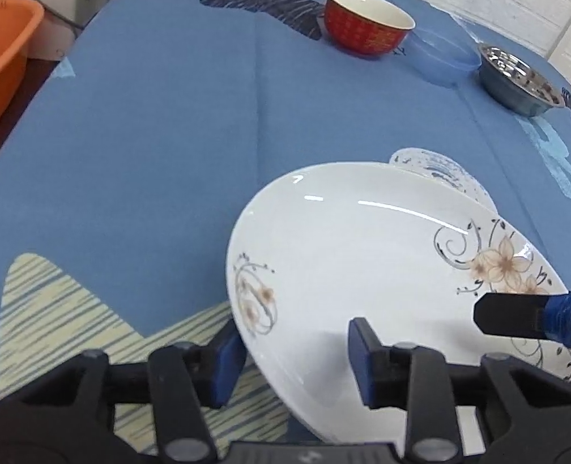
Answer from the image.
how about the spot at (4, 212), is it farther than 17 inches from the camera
nope
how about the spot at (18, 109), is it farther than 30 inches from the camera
nope
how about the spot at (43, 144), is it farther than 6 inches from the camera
yep
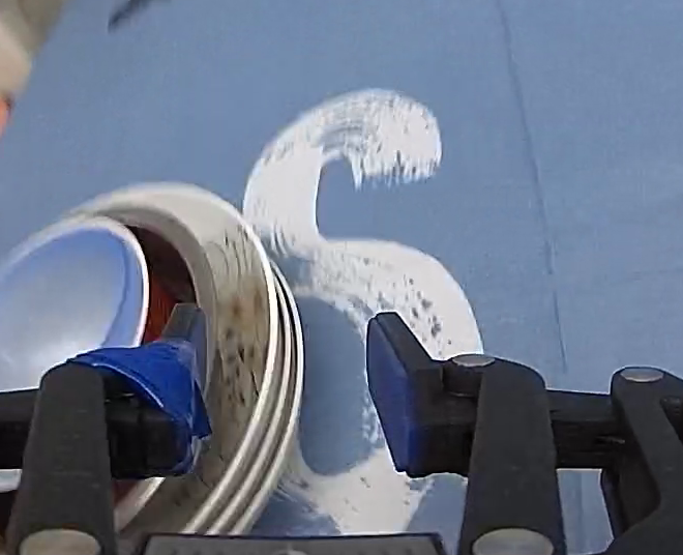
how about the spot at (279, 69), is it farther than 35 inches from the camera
nope
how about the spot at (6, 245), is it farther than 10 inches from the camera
yep
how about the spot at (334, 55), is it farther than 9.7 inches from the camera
yep
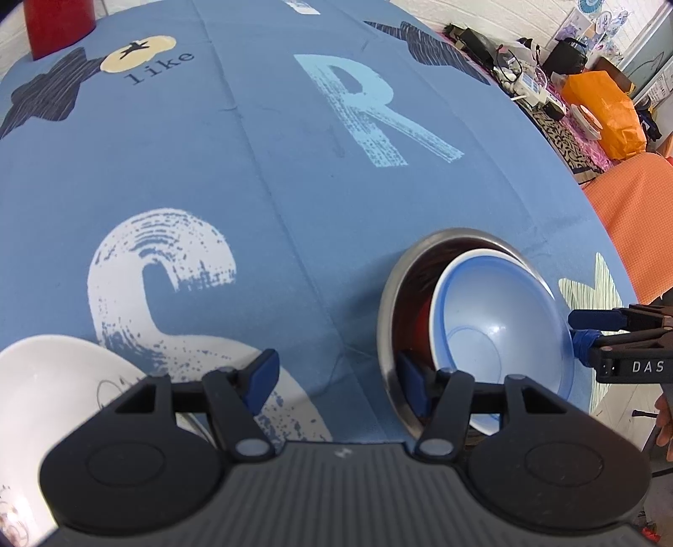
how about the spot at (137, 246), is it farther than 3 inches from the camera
yep
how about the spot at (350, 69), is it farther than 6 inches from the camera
yep
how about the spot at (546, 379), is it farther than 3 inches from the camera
yep
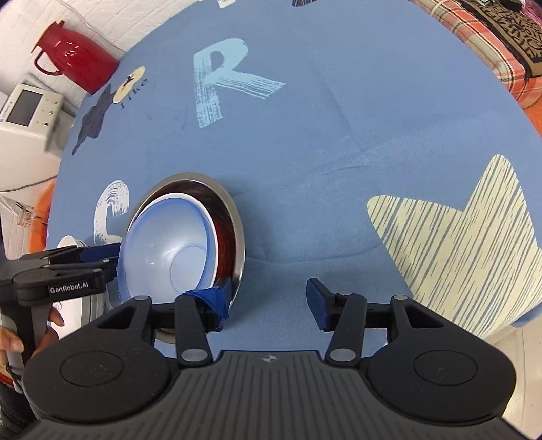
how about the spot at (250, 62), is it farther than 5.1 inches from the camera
yep
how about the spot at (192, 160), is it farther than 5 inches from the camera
yep
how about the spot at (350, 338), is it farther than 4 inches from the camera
nope
